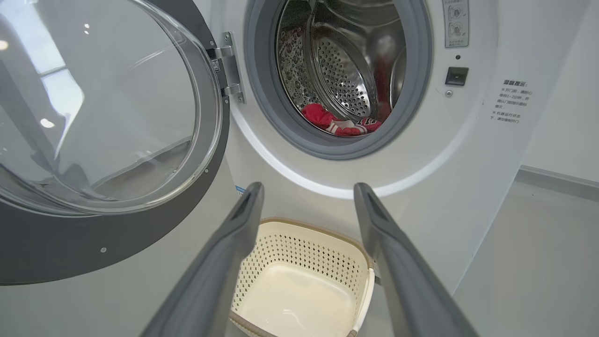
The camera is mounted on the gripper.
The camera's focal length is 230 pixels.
does point x=454, y=24 sit closer to the lens than point x=532, y=211 does
Yes or no?

yes

Which of the two, point x=220, y=46 or point x=159, y=33, is further from the camera? Reply in plain English.

Point x=220, y=46 is the farther one.

From the camera, how far is point x=190, y=37? Reply in plain English.

It's roughly 35.8 cm from the lens.

What's the camera's distance to point x=336, y=170? Reply in plain English.

That's 42.2 cm.

From the camera, how far is point x=422, y=53? Reply in plain English.

Depth: 26.0 cm.

Compute the norm of the vector from point x=190, y=37 to point x=336, y=170. Reply in plain English.

I'd say 32.6 cm.

